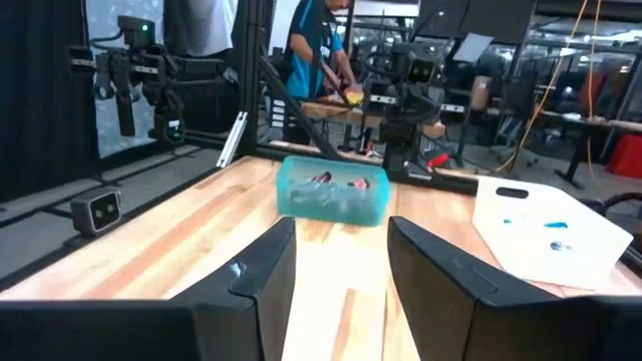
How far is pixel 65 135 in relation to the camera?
223.2cm

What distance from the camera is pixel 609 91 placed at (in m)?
3.682

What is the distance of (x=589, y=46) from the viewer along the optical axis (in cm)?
363.4

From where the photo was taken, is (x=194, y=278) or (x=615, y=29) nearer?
(x=194, y=278)

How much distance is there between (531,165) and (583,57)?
1.326 meters

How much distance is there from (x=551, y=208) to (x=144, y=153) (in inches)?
123.64

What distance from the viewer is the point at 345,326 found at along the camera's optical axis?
0.321 metres

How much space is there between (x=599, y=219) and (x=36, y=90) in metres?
2.699

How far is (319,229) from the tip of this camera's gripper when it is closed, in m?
0.397

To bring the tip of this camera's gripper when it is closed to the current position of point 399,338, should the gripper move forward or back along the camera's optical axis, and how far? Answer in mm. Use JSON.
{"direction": "forward", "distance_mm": 206}

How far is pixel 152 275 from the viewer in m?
0.359

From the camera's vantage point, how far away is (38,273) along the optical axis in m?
0.340

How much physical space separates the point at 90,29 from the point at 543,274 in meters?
2.878

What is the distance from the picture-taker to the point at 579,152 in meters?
3.922

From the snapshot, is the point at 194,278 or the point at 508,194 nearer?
the point at 194,278

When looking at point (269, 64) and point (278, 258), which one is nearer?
point (278, 258)

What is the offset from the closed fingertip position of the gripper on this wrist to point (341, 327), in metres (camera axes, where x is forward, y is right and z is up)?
(0.210, 0.011, -0.127)

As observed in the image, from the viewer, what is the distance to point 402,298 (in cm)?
9.4

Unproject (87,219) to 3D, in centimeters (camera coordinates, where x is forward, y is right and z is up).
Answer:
(39.2, -28.0, -4.9)

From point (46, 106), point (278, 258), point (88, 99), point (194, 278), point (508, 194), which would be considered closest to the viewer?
point (278, 258)

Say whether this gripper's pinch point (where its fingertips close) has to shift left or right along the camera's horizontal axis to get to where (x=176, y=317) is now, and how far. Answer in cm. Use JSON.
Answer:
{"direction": "left", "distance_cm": 2.6}

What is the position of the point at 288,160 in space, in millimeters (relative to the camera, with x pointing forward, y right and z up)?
(605, -57, 33)

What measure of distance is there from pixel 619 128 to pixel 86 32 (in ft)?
17.505

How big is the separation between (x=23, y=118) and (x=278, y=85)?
2091 millimetres

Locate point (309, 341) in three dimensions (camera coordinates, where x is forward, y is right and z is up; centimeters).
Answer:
(29.9, -0.9, -14.9)

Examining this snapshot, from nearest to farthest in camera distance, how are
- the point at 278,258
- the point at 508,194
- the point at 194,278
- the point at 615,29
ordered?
the point at 278,258 < the point at 194,278 < the point at 508,194 < the point at 615,29

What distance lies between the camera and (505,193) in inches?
22.87
